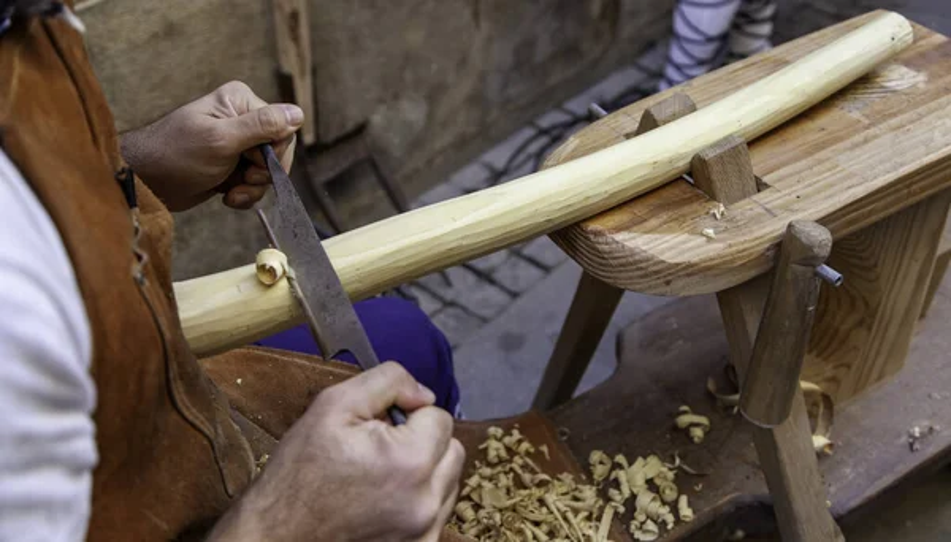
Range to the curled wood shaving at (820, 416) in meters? About 1.67 meters
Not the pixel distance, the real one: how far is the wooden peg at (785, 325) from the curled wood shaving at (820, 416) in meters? About 0.35 meters
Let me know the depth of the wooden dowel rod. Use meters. About 1.30 meters
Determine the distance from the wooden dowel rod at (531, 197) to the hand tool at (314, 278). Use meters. About 0.22 meters
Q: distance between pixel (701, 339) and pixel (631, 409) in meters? About 0.15 meters
